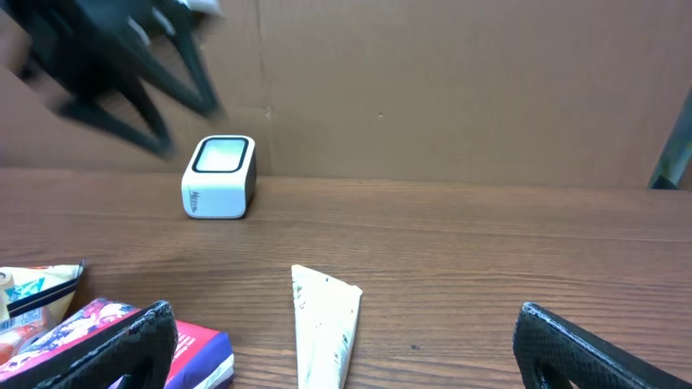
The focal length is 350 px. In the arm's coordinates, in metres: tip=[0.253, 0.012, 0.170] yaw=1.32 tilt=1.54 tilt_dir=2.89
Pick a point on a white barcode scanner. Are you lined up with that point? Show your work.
White barcode scanner: pixel (220, 177)
Spot straight below the gripper: below the image
Offset right in the image ≈ -0.171 m
Offset up in the image ≈ 0.378 m
Image right, in the arm's axes = (cos(yaw), sin(yaw)) = (cos(1.32), sin(1.32)) = (0.248, 0.969)
Image up, in the arm's axes = (-sin(yaw), cos(yaw)) = (-0.969, 0.248)
Move = offset right × image right + offset up × image up = -0.171 × (0.248, 0.969) + 0.378 × (-0.969, 0.248) = (-0.409, -0.072) m
Target = tip + move = (0.253, 0.012) + (-0.409, -0.072) = (-0.156, -0.060) m
Length of the move = √((-0.409)² + (-0.072)²) = 0.415 m
Lined up (within 0.02 m)? 0.415 ≥ 0.02, so no
